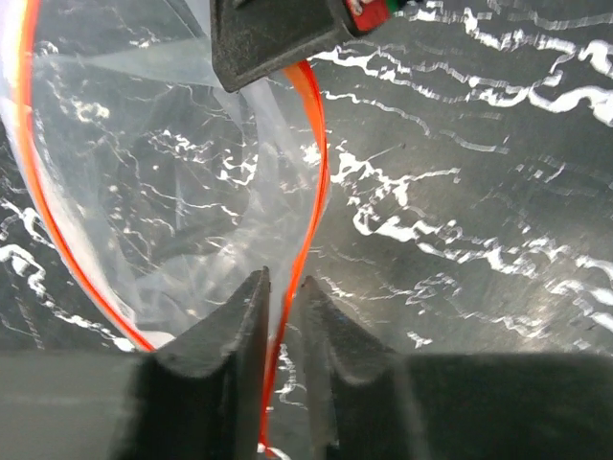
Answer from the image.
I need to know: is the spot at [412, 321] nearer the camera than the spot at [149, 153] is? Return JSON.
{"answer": true}
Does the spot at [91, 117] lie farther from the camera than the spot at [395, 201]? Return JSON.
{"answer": true}
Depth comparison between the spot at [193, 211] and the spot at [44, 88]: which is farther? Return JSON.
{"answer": "spot at [44, 88]"}
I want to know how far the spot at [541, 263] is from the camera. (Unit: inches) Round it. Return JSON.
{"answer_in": 12}
